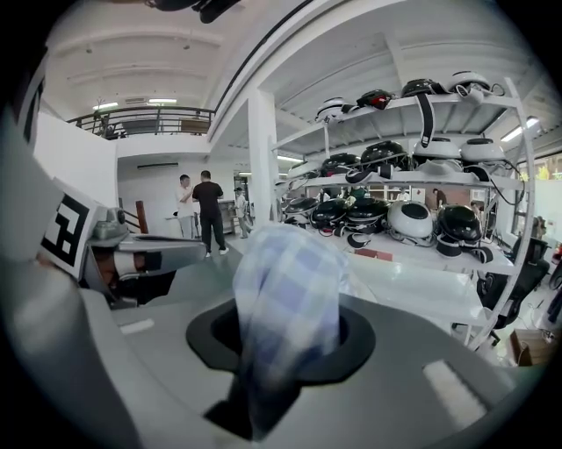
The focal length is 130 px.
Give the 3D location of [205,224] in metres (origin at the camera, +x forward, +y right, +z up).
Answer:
(2.267, -1.423, -0.042)

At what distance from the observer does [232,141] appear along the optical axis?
2936 millimetres

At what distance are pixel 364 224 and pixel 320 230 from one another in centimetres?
33.0

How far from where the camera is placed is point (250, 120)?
128.4cm

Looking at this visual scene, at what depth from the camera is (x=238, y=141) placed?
3035 mm

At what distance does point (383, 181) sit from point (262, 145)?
1163 mm

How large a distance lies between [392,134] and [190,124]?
415.8 centimetres

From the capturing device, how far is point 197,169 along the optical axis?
3.596m

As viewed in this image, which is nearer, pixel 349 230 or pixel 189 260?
pixel 189 260

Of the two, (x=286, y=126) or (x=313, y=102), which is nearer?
(x=313, y=102)

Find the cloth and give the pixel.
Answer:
(285,290)

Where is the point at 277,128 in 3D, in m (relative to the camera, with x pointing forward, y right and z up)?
(2.309, -0.073, 1.851)

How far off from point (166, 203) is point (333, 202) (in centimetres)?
438.1

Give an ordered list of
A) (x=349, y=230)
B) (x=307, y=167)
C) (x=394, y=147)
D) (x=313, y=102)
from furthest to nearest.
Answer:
(x=313, y=102) > (x=307, y=167) > (x=349, y=230) > (x=394, y=147)

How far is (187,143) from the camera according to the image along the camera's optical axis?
2565mm

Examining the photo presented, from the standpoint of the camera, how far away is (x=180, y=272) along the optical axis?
5.799ft

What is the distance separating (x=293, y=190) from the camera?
3.366 ft

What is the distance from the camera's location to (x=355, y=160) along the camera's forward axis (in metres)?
0.931
